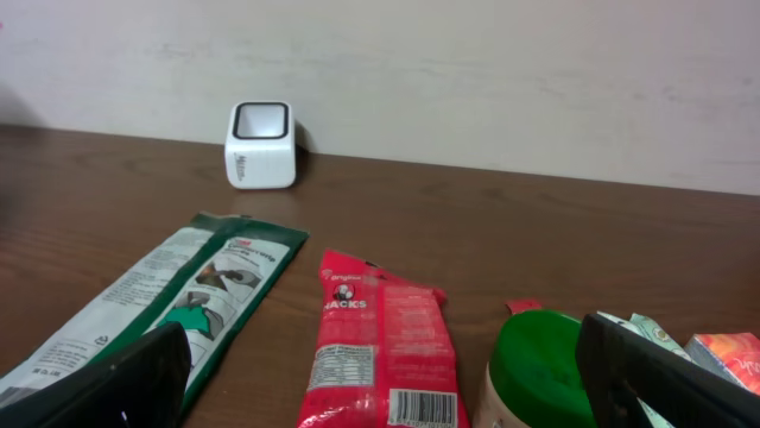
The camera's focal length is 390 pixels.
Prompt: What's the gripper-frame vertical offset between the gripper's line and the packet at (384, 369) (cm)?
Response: down 12.1 centimetres

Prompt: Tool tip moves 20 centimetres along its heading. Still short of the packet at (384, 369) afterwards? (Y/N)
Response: N

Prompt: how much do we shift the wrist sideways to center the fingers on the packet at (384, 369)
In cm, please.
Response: right 0.4 centimetres

